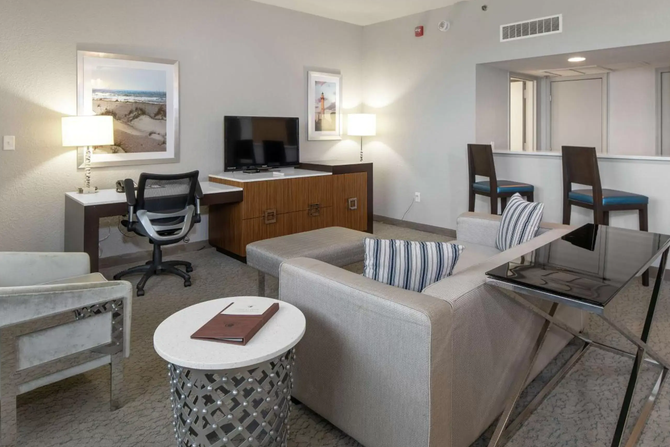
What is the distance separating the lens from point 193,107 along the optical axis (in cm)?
445

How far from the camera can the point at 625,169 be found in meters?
4.06

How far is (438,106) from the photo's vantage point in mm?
5319

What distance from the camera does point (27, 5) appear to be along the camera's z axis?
347 cm

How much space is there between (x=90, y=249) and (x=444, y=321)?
2.79 meters

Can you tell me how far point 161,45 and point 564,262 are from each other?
3.79 meters

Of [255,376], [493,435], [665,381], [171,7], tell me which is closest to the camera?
[255,376]

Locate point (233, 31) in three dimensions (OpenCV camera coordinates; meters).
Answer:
(-1.01, -1.91, 4.68)

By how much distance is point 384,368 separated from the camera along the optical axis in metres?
1.56

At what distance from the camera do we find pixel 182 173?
3.77 meters

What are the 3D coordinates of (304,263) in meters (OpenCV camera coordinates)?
(-0.12, 0.16, 1.92)

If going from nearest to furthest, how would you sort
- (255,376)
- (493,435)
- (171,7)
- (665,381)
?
(255,376), (493,435), (665,381), (171,7)

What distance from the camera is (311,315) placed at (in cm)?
182

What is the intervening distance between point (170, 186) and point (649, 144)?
5.67 m

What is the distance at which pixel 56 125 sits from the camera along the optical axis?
12.1 ft

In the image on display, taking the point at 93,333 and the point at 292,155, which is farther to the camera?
the point at 292,155

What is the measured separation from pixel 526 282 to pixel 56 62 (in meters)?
3.77

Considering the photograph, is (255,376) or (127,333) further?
(127,333)

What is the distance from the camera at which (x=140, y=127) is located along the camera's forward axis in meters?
4.12

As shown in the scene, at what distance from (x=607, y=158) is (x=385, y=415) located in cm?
357

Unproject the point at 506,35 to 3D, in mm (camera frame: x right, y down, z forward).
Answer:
(1664, -1821, 4662)

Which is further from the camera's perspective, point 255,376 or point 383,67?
point 383,67

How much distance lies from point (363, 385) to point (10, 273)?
68.0 inches
